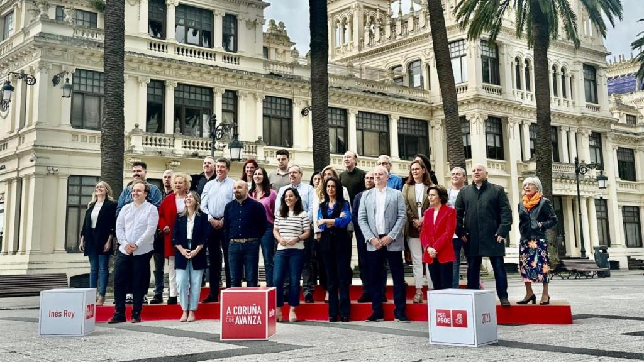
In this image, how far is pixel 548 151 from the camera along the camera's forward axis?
2631cm

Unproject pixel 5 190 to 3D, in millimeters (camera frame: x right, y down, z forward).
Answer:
(-13781, 397, 28359)

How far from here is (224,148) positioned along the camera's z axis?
3003 centimetres

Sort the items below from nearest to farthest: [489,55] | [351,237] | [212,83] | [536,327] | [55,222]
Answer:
[536,327] < [351,237] < [55,222] < [212,83] < [489,55]

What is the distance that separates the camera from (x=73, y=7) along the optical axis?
29781mm

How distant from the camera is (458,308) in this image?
7785 mm

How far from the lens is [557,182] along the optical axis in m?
41.8

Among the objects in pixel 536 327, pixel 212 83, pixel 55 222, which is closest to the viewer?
pixel 536 327

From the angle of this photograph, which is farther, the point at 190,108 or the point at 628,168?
the point at 628,168

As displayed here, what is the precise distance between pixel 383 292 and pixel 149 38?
22.6 metres

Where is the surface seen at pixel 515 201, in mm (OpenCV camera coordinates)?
(11760, 1243, 39625)

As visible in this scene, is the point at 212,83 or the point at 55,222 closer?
the point at 55,222

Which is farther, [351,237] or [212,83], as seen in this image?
[212,83]

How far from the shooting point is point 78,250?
26797mm

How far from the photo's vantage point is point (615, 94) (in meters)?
61.4

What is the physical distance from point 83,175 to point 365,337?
21.9 metres

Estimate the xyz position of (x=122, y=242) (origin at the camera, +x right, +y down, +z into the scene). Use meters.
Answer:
(-3.30, 1.02, 10.80)

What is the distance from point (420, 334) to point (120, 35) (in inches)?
577

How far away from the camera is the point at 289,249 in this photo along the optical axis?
1024 cm

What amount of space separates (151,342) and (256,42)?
88.1ft

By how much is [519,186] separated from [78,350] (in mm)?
36277

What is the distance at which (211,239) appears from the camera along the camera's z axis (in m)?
11.3

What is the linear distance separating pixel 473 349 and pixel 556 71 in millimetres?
40714
